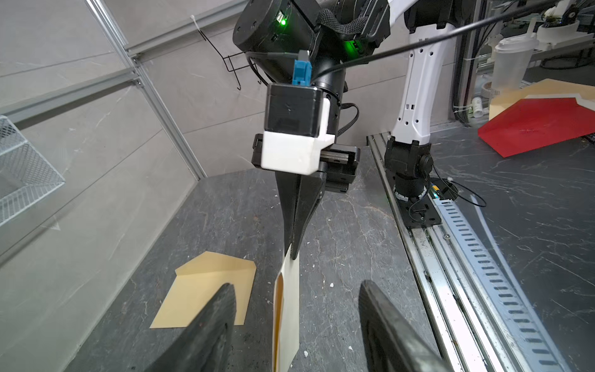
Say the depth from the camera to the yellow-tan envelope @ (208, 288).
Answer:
49.1 centimeters
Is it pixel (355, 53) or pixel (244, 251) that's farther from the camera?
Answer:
Pixel (244, 251)
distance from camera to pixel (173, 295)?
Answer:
50.4 centimeters
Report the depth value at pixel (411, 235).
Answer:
45.5 centimeters
